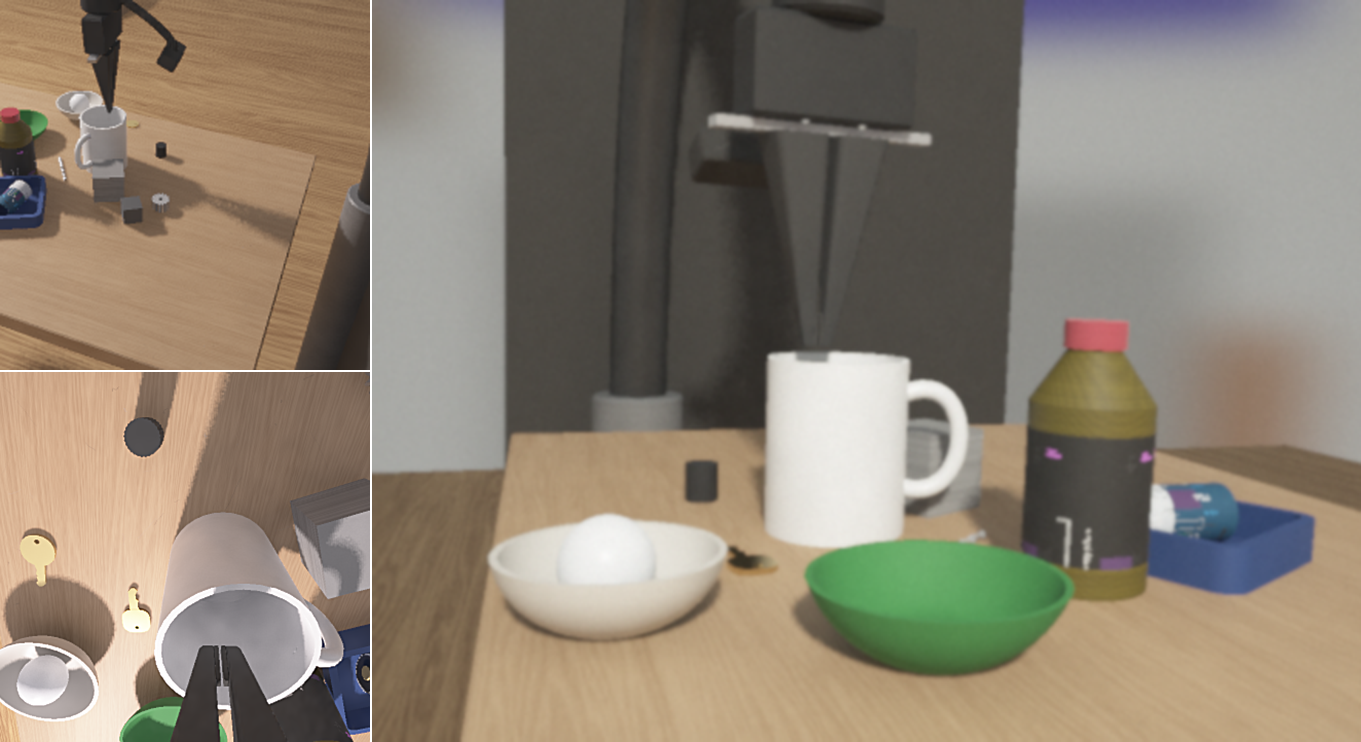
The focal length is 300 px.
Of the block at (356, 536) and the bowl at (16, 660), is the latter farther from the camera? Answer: Yes.
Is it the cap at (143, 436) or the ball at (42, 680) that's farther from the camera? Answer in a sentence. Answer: That would be the ball.
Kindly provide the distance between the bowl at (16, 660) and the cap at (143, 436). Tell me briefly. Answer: approx 22.9 cm
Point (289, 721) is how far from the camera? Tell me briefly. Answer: Maybe 22.6 cm.
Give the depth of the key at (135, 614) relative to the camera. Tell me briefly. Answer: 25.1 cm or so.
